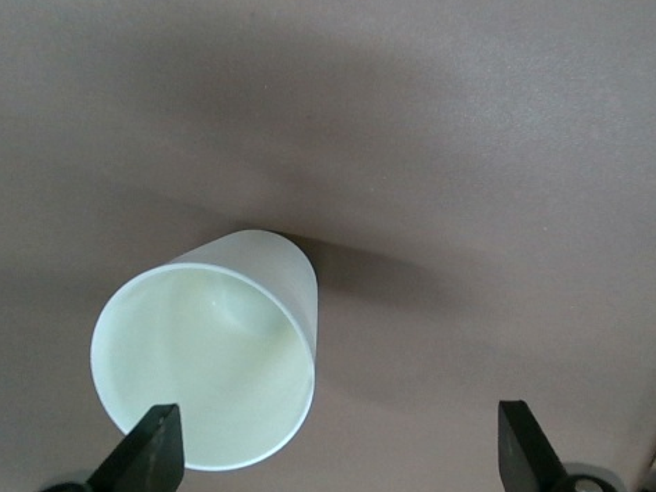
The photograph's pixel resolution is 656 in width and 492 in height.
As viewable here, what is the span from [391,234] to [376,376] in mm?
72

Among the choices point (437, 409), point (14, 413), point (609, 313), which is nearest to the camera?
point (609, 313)

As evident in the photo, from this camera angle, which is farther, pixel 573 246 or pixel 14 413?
pixel 14 413

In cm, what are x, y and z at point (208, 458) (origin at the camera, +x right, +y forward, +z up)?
(-4.1, 19.5, -7.4)

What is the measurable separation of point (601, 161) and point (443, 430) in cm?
15.1

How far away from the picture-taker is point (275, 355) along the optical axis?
24.6 cm

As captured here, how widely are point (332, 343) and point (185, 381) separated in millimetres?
73

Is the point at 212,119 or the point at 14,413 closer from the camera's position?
the point at 212,119

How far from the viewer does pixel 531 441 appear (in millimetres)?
123

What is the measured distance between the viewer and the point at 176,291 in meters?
0.232

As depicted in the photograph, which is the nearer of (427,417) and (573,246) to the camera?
(573,246)

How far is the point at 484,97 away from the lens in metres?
0.224

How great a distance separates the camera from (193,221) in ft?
0.837

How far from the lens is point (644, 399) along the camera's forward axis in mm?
254

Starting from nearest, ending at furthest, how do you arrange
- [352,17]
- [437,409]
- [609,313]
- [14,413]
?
1. [352,17]
2. [609,313]
3. [437,409]
4. [14,413]

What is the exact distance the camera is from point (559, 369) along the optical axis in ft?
0.835

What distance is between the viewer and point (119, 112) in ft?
0.803

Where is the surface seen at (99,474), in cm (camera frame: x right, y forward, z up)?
(-4.9, 12.2, -4.9)

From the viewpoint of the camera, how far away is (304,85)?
0.760 feet

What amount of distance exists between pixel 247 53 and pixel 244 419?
0.150 m

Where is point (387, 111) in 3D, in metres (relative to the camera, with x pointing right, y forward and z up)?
(0.026, 0.231, 0.059)

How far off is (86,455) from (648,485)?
280 mm

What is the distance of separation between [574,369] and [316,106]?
17.5 centimetres
